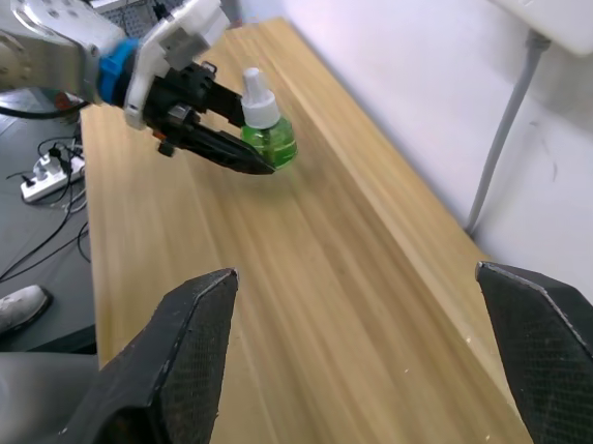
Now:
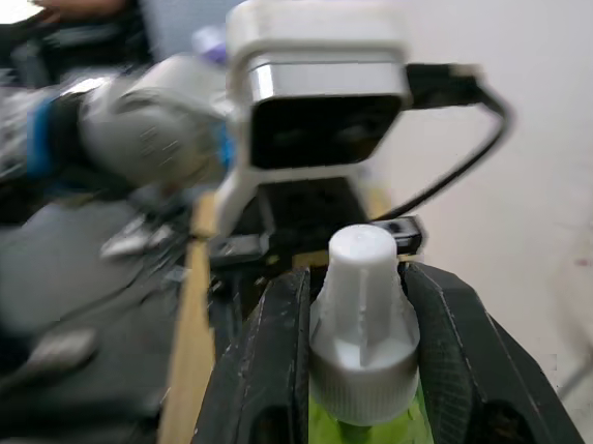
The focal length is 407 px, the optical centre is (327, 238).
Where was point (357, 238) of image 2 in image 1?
moved
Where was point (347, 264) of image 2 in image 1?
moved
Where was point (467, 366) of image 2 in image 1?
on the gripper
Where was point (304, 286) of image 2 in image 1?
on the gripper
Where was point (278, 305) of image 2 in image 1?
on the gripper
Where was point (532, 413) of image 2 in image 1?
on the gripper
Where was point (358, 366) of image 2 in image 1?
moved
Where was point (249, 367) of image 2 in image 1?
on the gripper
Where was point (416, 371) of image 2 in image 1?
on the gripper
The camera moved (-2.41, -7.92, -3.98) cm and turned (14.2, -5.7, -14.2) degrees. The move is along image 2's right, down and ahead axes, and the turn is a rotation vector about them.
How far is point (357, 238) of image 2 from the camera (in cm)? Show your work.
Same point in image 1: it moved, so can't triangulate
Depth: about 8.5 cm
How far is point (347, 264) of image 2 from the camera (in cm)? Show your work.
Same point in image 1: it moved, so can't triangulate
Depth: about 7.9 cm
